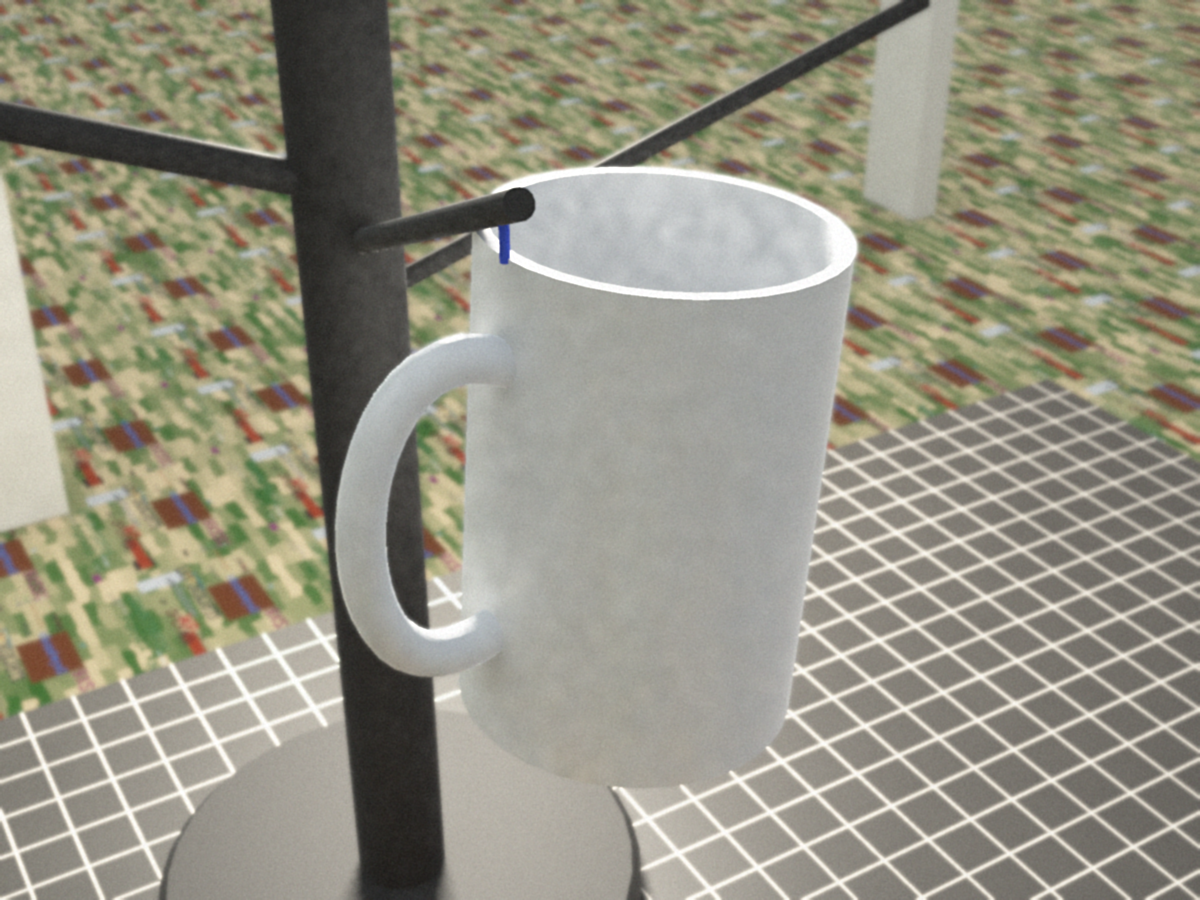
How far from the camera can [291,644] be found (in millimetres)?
641

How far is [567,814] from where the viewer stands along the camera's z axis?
53.7 centimetres

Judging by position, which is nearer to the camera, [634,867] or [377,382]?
[377,382]

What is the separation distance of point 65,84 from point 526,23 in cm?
113.2

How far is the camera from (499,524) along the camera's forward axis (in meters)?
0.33

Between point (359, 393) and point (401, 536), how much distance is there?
0.05 meters

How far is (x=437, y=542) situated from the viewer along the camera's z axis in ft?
6.40

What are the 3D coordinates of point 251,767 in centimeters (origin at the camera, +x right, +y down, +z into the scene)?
(-12.3, 11.2, 55.7)

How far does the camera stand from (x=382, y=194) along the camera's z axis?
39.4 cm

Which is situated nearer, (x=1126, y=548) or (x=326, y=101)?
(x=326, y=101)

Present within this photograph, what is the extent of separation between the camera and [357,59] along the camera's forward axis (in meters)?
0.37

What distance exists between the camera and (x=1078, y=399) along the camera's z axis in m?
0.82

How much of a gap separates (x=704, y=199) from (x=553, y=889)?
0.817 feet

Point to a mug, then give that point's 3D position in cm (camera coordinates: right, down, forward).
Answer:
(622, 473), at (0.4, 0.5, 31.0)

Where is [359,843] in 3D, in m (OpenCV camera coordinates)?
(-0.077, 0.126, 0.507)

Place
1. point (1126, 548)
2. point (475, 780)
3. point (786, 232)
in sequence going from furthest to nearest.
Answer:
point (1126, 548)
point (475, 780)
point (786, 232)

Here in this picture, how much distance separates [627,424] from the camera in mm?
305

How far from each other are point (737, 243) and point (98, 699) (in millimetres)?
365
